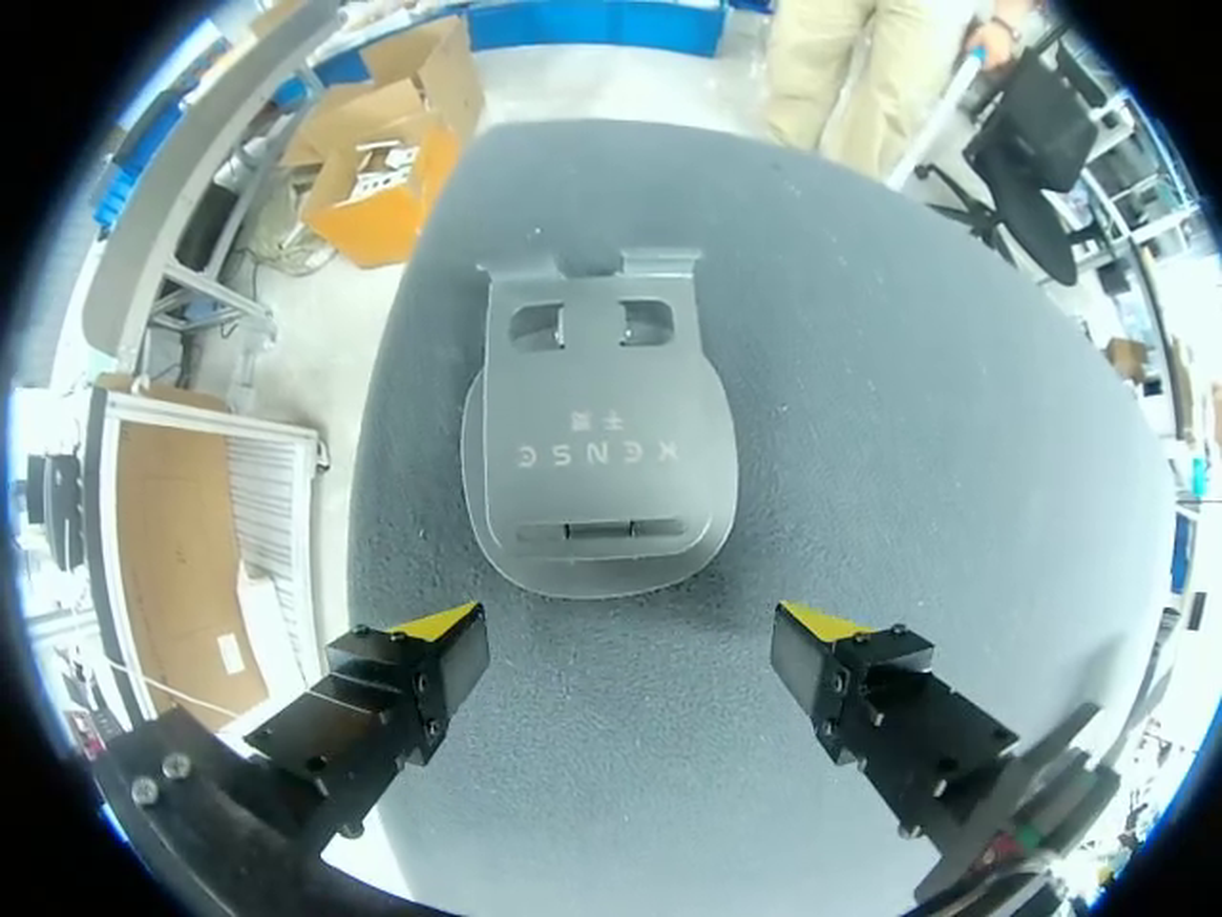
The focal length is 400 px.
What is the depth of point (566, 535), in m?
0.102
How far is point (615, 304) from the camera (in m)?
0.105
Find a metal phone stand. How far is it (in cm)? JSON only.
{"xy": [598, 469], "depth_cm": 10.2}
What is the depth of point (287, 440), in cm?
71.0
